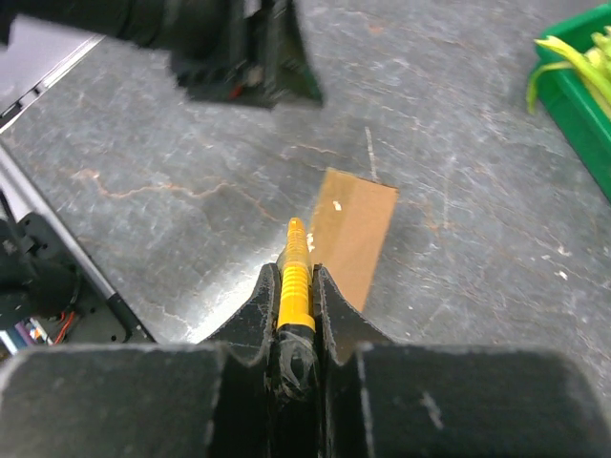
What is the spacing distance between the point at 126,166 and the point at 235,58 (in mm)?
287

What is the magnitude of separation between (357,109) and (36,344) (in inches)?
17.78

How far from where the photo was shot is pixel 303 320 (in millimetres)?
93

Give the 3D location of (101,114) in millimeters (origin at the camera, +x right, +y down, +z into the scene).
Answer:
(-257, -146, 471)

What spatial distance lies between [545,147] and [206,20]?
1.222 feet

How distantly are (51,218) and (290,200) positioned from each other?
0.952ft

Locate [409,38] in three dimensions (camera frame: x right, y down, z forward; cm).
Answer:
(12.8, -23.2, 45.0)

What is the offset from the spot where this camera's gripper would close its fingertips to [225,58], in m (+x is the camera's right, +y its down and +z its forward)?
(-0.046, -0.123, 0.078)

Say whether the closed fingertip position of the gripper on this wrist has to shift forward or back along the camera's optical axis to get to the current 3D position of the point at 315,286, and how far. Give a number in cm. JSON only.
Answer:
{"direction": "back", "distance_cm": 2.9}

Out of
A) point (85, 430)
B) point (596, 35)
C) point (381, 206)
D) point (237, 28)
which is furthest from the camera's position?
point (596, 35)

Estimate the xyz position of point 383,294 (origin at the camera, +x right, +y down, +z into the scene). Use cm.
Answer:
(8.2, 6.7, 38.6)

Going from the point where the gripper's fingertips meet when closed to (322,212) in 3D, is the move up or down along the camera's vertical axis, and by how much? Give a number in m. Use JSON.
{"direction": "up", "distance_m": 0.032}

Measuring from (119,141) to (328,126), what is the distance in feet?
0.848

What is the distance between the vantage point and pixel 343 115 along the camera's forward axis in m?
0.436

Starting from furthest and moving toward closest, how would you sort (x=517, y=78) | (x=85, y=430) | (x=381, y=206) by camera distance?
1. (x=517, y=78)
2. (x=381, y=206)
3. (x=85, y=430)

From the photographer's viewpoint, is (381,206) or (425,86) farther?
(425,86)

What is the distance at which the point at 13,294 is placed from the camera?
1.006 feet

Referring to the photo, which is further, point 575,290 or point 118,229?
point 118,229

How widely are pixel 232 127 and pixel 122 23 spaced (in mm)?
258

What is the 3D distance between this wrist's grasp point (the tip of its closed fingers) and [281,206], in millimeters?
273

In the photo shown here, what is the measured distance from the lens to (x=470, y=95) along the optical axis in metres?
0.425

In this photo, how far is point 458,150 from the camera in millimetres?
412

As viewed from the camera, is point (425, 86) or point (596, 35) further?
point (425, 86)

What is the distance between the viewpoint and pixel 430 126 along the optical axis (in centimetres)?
42.2

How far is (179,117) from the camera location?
1.503ft

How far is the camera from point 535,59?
0.428m

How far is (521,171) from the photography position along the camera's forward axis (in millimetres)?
400
